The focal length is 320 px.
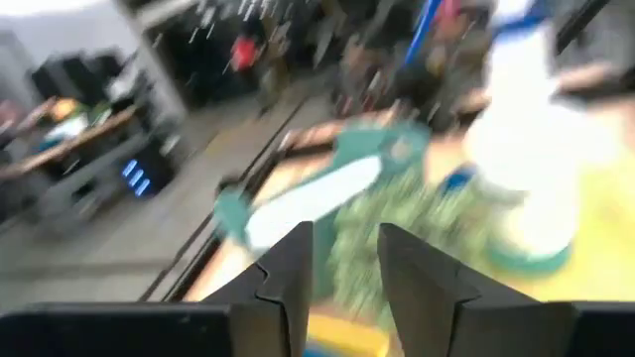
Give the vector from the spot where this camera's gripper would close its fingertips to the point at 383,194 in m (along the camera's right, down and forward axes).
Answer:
(0.050, -0.007, 0.191)

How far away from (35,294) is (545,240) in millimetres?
3272

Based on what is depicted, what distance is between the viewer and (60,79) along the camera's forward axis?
3300 millimetres

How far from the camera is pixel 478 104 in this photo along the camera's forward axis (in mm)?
713

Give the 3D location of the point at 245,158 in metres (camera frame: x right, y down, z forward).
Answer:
(-0.794, -0.252, 3.456)

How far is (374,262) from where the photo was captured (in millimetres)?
274

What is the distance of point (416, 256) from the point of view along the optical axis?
78 mm

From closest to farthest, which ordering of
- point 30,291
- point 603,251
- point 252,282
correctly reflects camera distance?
1. point 252,282
2. point 603,251
3. point 30,291

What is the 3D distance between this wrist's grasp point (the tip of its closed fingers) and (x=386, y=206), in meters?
0.185

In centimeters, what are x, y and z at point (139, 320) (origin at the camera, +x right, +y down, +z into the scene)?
(-2.0, 1.5, 3.4)

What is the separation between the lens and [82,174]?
304.7 cm

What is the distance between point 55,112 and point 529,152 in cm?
401.3

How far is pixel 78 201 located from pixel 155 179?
0.731 metres

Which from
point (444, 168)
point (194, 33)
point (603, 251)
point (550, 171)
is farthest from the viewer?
point (194, 33)

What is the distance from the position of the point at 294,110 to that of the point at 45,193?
2.803m

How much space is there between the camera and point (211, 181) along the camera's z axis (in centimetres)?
318.8

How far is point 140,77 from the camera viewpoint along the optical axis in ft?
13.191

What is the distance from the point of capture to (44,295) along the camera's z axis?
2.361 m

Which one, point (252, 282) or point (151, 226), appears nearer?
point (252, 282)

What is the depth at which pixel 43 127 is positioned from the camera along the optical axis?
10.090 ft

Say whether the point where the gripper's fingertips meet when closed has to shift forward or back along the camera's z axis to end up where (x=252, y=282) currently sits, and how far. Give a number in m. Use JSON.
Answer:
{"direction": "back", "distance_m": 0.045}

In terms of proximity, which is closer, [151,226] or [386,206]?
[386,206]

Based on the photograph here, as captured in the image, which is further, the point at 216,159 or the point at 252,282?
the point at 216,159

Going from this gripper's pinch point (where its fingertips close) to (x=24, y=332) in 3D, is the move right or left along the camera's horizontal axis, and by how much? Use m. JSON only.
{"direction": "left", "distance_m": 0.042}

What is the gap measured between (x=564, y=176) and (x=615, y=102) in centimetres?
45.3

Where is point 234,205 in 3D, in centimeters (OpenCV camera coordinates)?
(-12.2, 3.5, 46.3)

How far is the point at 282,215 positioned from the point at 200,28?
16.708 ft
